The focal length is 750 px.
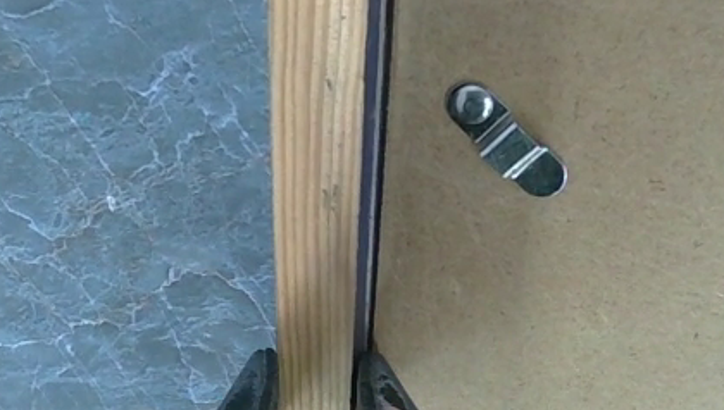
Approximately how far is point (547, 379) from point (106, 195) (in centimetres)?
9.9

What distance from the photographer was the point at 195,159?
146mm

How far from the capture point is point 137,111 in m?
0.145

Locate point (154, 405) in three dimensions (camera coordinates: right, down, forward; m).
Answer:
(-0.053, 0.051, 0.185)

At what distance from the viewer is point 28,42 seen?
144 mm

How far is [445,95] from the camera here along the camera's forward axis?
12.6 centimetres

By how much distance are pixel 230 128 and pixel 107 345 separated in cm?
7.2

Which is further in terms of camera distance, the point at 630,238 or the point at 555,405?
the point at 555,405

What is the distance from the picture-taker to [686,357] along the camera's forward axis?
13.7 centimetres

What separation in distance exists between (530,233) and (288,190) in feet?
0.143

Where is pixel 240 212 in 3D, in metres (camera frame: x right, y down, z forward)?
(-0.024, 0.002, 0.149)

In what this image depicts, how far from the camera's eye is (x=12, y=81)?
0.149 meters

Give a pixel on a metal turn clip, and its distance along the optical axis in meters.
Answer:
[507,140], 0.127 meters

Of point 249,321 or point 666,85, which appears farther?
point 249,321

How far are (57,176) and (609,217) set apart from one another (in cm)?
11.1

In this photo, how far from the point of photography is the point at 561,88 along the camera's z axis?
12.2cm

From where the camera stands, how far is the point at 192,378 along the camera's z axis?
176mm

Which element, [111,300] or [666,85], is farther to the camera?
[111,300]
